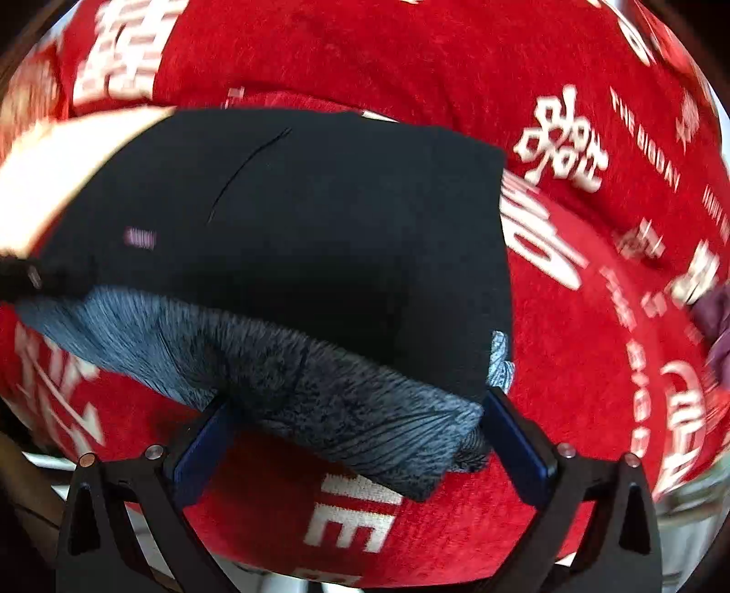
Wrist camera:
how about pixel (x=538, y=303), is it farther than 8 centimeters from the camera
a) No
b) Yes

b)

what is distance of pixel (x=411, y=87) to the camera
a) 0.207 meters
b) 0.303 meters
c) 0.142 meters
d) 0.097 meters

b)

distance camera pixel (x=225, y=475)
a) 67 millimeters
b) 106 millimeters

b)

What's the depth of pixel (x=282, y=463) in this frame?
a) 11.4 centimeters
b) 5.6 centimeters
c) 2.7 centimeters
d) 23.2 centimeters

a)

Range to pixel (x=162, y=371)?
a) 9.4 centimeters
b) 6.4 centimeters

a)

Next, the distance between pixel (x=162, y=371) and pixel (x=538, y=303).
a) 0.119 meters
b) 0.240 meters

b)

